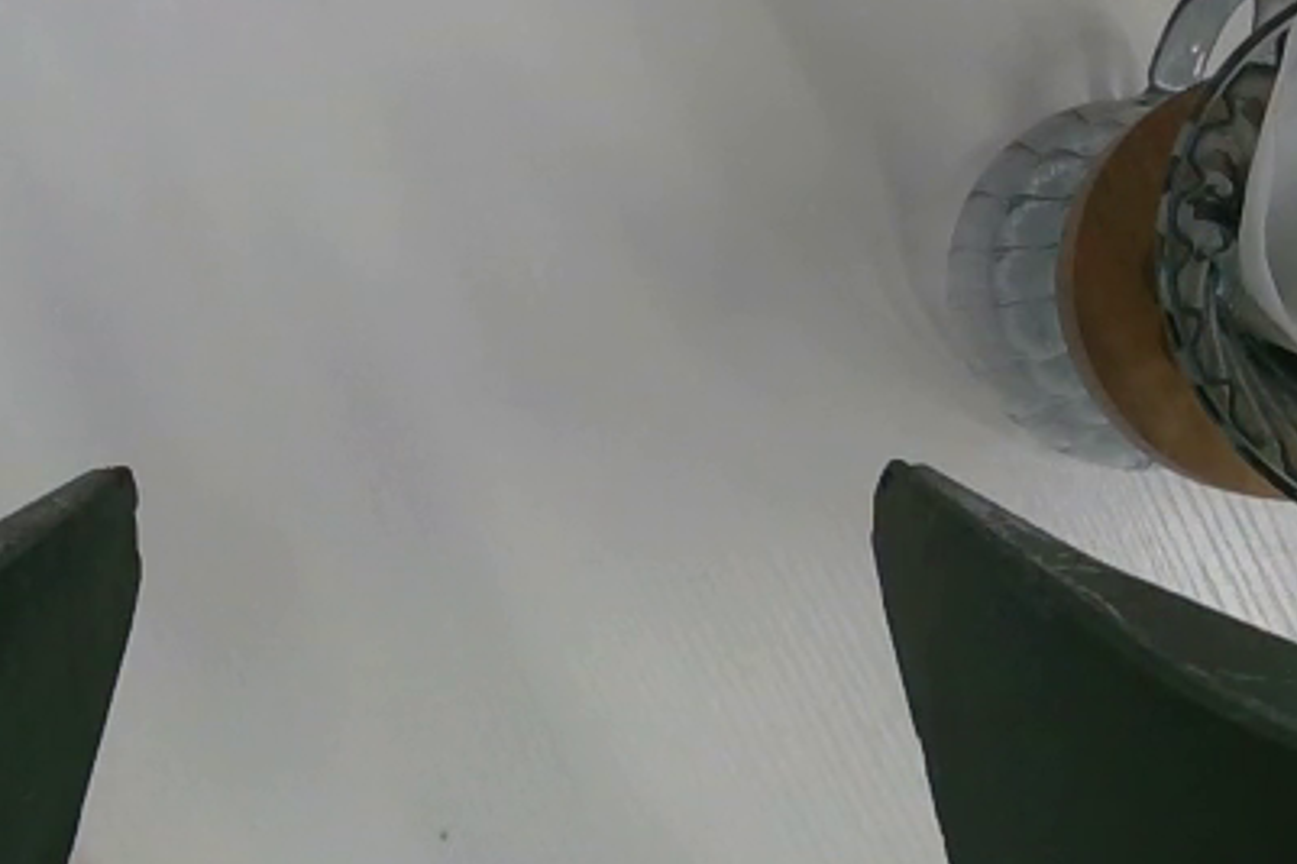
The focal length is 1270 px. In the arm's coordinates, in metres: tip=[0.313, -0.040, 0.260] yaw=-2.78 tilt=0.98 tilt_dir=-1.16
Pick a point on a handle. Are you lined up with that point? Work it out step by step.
Handle: pixel (1188, 50)
Spot straight below the gripper: (579, 475)
Error right in the picture: about 0.188 m
Error up in the picture: about 0.128 m
Picture right, in the arm's axes = (cos(yaw), sin(yaw)) = (cos(-2.78), sin(-2.78)) = (-0.935, -0.354)
Picture up, in the arm's axes = (-sin(yaw), cos(yaw)) = (0.354, -0.935)
Move = error right * picture right + error up * picture up = 0.188 * (-0.935, -0.354) + 0.128 * (0.354, -0.935) = (-0.130, -0.186) m
New position = tip + move = (0.313, -0.040) + (-0.130, -0.186) = (0.183, -0.226) m
Length of the move = sqrt((-0.130)^2 + (-0.186)^2) = 0.227 m
Lined up (within 0.02 m)? 0.227 >= 0.02, so no
